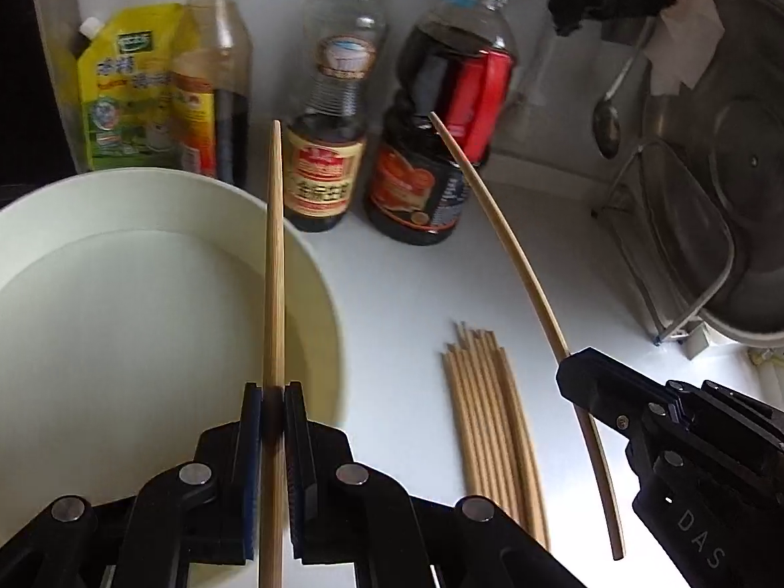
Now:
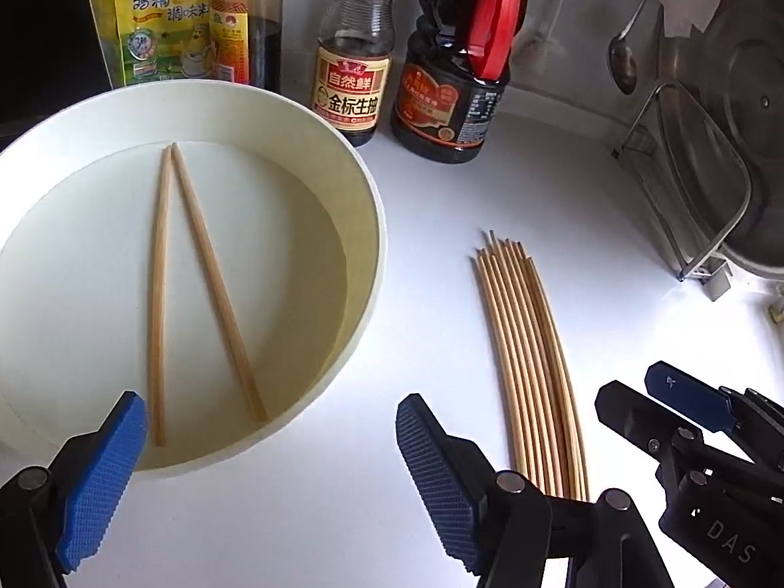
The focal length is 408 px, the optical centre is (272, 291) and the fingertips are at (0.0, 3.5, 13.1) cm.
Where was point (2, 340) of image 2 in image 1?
out of view
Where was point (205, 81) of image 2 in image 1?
[167, 170]
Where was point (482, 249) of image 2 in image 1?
[453, 343]
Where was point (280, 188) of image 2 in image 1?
[241, 284]
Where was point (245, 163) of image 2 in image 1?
[206, 257]
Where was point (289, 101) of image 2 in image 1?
[251, 197]
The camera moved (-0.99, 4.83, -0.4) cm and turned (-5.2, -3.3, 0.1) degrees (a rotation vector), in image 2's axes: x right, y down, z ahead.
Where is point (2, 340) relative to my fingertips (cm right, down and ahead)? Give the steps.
Match in image 1: out of view, so can't triangulate
Estimated depth ~ 23.2 cm
Right of the camera ~ -18.3 cm
Down from the camera ~ 3.3 cm
Offset = (right, down, depth) - fingertips = (-18.3, 3.3, 23.2) - (0.0, 3.5, 13.1) = (-18.3, -0.2, 10.1) cm
Would closing now pinch that exact spot? no
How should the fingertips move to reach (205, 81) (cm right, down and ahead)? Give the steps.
Match in image 1: (167, 170)
Lens distortion: too large to triangulate
Estimated depth ~ 28.7 cm
Right of the camera ~ -5.2 cm
Down from the camera ~ -16.5 cm
Offset = (right, down, depth) - fingertips = (-5.2, -16.5, 28.7) - (0.0, 3.5, 13.1) = (-5.2, -20.0, 15.6) cm
Would closing now pinch that exact spot? no
